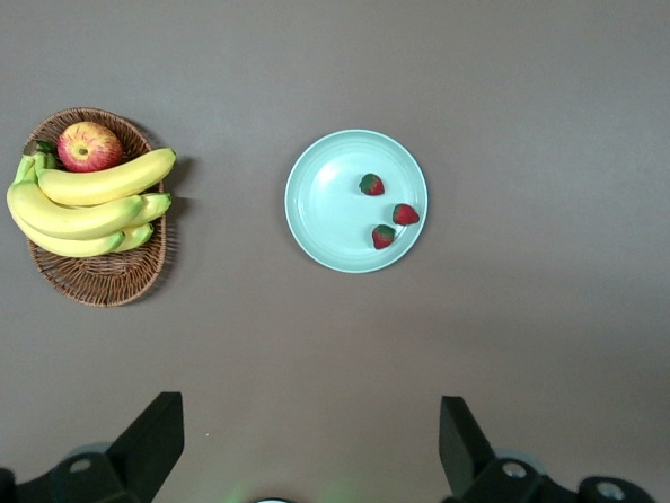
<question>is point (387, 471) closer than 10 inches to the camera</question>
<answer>No.</answer>
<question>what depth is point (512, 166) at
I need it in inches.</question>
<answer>About 24.4 inches.</answer>
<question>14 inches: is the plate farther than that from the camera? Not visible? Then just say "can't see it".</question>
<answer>Yes.</answer>
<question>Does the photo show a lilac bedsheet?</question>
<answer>No.</answer>
